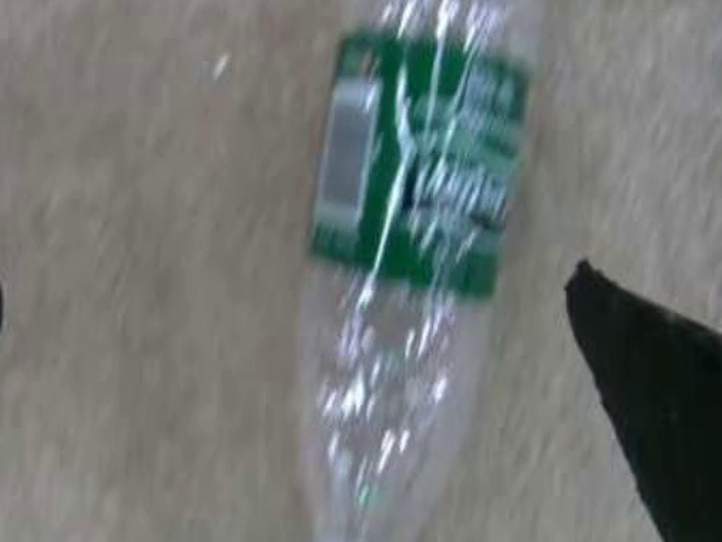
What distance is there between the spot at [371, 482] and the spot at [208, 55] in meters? approximately 0.140 meters
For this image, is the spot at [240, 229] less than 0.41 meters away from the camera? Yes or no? yes
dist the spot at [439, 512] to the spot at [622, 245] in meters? approximately 0.093 meters
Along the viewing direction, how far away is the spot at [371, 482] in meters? approximately 0.224 meters
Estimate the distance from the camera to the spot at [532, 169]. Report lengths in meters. approximately 0.259 meters
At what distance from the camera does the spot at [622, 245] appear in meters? approximately 0.256 meters
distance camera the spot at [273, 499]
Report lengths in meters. approximately 0.265 meters
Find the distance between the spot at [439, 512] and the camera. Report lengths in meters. approximately 0.259 meters
